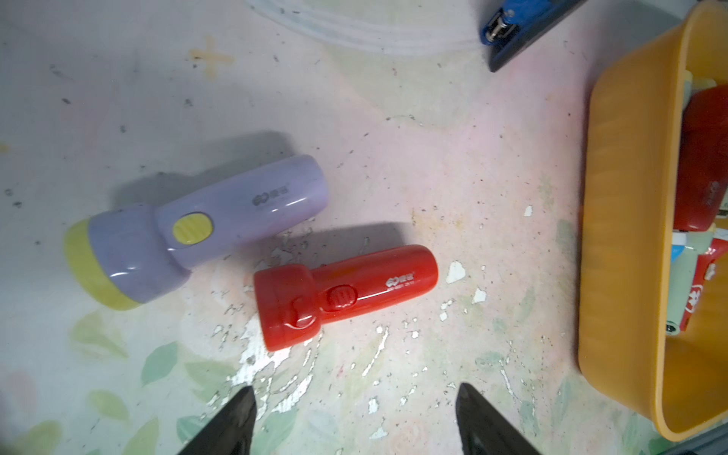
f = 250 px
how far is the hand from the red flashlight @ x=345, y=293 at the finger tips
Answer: Around 6.2 cm
